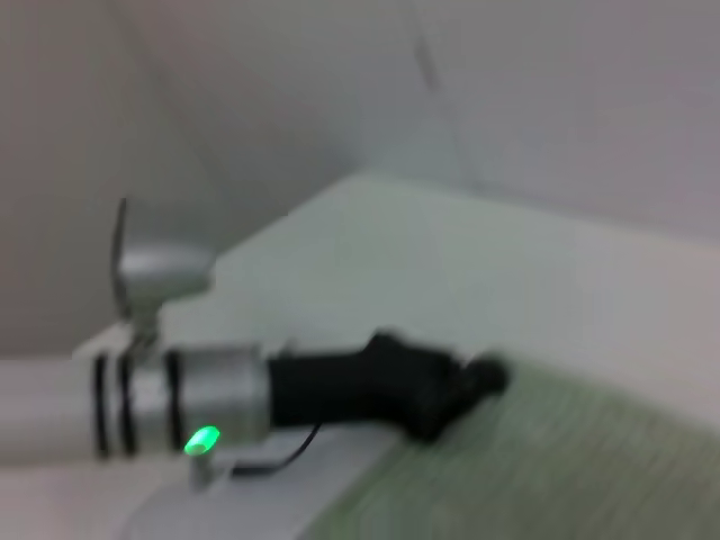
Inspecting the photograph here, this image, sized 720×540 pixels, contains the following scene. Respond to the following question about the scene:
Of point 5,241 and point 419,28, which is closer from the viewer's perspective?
point 419,28

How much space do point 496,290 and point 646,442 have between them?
0.175 meters

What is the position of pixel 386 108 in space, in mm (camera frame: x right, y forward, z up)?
(18, 651, 156)

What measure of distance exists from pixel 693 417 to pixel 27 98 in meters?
0.765

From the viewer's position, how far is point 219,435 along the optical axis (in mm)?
350

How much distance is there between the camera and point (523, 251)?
52.2 cm

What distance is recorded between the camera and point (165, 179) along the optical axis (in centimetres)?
91.8

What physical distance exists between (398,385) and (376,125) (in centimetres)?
38.0

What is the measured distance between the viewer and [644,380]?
37.3 centimetres

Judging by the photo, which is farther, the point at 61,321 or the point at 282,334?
the point at 61,321

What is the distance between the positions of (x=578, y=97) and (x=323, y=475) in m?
0.309

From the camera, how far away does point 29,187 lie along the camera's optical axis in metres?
0.822

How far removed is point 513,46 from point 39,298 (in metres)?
0.665

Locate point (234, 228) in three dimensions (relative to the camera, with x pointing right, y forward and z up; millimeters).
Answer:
(-198, 1014, 64)

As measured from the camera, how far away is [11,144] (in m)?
0.797

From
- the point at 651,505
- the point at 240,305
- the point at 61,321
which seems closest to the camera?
the point at 651,505

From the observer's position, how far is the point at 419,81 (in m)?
0.595

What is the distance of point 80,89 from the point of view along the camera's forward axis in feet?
2.705

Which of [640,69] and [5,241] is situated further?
[5,241]

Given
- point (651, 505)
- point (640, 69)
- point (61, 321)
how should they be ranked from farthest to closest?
point (61, 321), point (640, 69), point (651, 505)

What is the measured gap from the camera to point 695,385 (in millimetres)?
359

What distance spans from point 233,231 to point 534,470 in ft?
2.431

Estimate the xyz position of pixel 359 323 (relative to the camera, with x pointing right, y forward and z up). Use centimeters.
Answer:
(-0.6, 52.4, -4.0)
